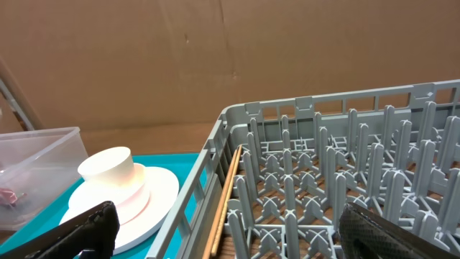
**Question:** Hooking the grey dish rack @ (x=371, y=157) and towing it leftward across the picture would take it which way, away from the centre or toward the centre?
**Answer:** Toward the centre.

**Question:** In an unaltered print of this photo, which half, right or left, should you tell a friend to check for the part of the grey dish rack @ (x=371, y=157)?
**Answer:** Right.

